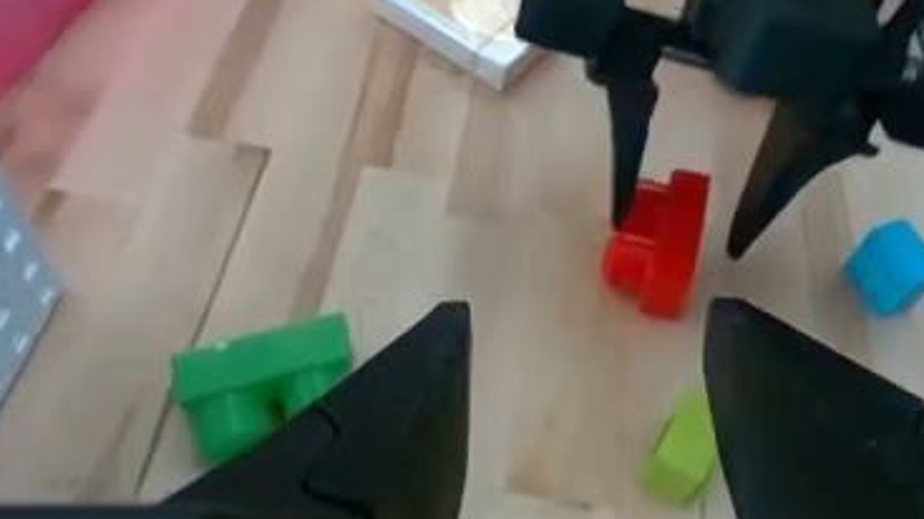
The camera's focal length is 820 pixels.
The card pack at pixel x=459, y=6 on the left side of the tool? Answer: yes
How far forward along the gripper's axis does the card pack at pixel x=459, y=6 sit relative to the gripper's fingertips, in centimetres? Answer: 35.8 centimetres
